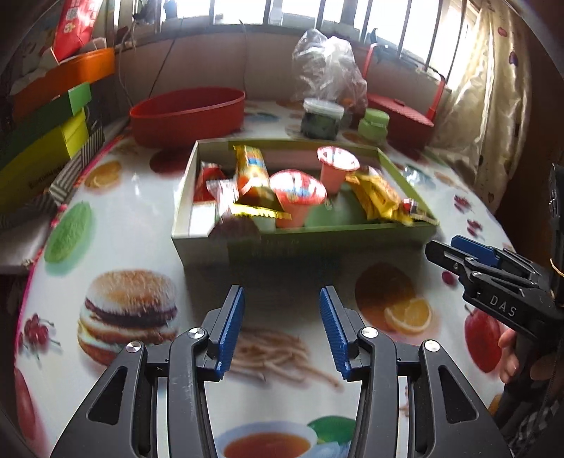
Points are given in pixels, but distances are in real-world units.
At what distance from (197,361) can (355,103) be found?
50.2 cm

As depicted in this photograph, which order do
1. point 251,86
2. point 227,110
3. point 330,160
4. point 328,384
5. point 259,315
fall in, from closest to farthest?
point 328,384
point 259,315
point 330,160
point 227,110
point 251,86

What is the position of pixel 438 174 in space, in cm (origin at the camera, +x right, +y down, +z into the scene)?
(32.6, -12.9, 34.7)

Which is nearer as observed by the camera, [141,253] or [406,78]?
[141,253]

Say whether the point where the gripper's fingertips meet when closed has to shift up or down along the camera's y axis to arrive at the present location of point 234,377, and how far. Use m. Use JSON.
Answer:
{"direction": "down", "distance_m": 0.053}

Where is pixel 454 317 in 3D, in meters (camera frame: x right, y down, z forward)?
(0.171, 0.079, 0.151)

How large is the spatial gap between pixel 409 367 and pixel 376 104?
503 mm

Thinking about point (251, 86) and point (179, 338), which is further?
point (251, 86)

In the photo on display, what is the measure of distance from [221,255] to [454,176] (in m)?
0.512

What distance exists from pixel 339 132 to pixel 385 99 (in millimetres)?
217

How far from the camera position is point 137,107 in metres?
0.286

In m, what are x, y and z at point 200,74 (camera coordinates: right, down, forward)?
(-0.202, -0.413, 0.408)

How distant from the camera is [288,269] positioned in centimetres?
16.9

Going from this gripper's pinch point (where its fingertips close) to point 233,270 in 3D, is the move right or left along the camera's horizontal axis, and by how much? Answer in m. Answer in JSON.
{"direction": "left", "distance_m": 0.035}

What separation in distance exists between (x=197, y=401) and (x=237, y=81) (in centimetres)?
60.7

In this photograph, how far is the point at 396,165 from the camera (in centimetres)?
32.6

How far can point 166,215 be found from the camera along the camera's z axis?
0.191 m

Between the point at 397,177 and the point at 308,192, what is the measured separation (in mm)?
149

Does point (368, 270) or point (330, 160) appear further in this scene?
point (330, 160)

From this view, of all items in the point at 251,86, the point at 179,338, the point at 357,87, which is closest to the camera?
the point at 179,338

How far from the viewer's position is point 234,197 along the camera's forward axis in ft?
0.496

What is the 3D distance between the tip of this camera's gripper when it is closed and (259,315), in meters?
0.028

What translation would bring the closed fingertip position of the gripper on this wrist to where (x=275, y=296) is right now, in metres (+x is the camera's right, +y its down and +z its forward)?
(-0.003, 0.008, 0.024)

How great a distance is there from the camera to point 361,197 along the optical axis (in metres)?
0.229

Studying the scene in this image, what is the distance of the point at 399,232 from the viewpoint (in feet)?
0.568

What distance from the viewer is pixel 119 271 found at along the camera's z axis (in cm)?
14.5

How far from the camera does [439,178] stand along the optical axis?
0.333m
